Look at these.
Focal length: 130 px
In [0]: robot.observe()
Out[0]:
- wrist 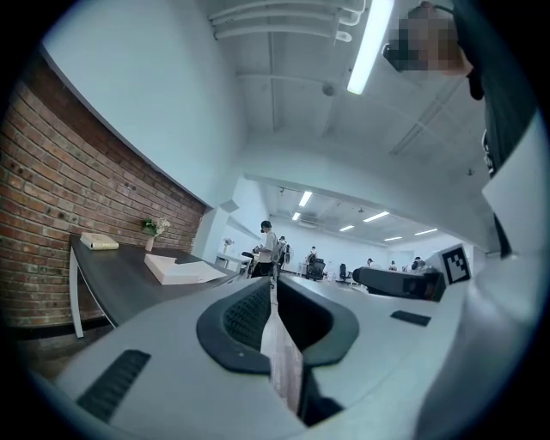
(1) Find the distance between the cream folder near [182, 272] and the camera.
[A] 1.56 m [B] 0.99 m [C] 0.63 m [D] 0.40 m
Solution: [C]
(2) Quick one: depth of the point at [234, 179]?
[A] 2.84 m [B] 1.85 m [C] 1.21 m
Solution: [B]
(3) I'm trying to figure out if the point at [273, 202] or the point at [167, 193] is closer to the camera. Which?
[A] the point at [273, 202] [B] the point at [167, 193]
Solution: [B]
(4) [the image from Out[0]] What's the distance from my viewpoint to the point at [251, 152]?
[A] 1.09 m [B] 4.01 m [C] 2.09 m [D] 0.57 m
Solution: [C]
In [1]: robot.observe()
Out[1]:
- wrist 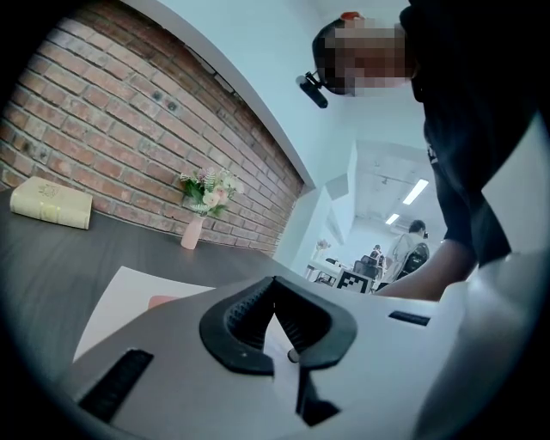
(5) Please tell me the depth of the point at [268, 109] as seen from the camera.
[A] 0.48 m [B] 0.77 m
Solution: [A]
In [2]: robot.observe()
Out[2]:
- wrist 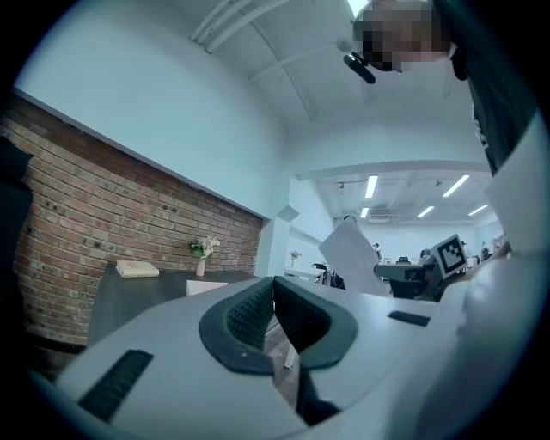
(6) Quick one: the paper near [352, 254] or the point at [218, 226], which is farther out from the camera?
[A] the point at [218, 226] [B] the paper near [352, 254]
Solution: [A]
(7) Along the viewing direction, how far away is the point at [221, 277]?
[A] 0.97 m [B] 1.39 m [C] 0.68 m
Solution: [A]
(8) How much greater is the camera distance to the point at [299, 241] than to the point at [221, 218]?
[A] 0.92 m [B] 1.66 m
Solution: [B]
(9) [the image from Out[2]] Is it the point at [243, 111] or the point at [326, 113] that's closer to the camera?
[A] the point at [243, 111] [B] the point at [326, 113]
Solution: [A]
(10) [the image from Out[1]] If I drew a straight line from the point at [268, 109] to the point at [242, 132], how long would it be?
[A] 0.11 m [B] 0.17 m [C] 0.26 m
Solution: [B]
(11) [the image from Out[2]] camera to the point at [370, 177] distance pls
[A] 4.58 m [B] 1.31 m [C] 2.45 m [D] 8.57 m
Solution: [C]
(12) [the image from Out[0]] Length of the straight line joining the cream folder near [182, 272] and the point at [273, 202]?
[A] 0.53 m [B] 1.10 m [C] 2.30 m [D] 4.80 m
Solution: [D]
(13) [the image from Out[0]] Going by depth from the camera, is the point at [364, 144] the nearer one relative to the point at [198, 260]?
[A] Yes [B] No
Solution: [B]
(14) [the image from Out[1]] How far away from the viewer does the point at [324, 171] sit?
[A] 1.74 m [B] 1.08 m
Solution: [B]
